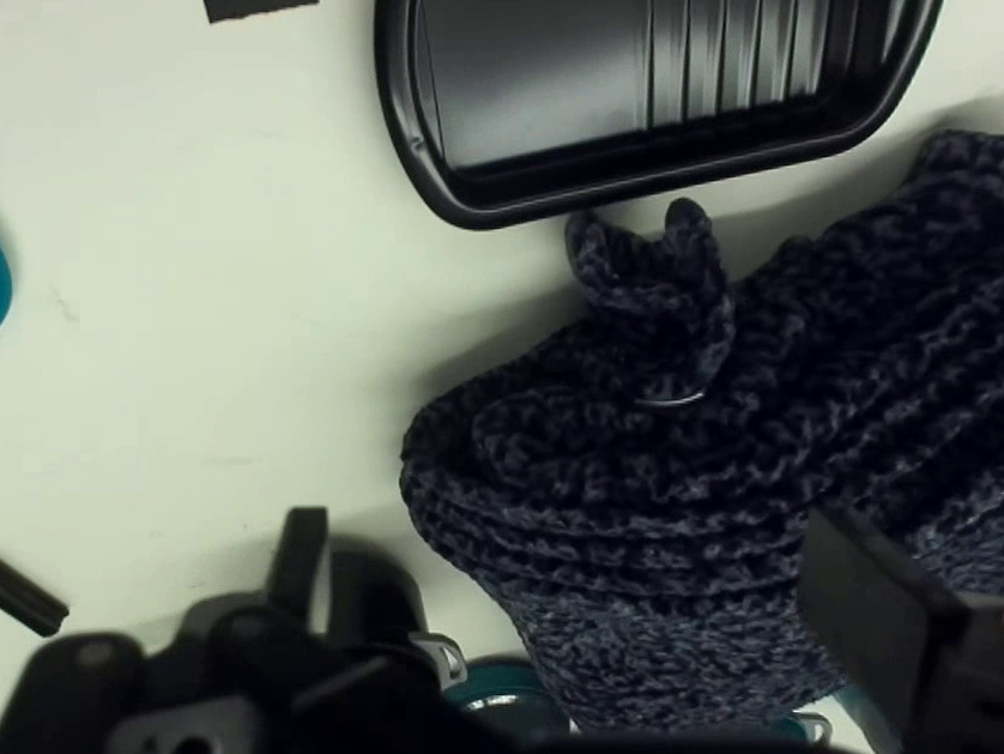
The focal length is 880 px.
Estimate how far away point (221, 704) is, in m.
0.112
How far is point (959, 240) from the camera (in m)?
0.436
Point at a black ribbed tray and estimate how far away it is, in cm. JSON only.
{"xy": [554, 89], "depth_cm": 42.3}
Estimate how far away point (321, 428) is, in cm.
53.1
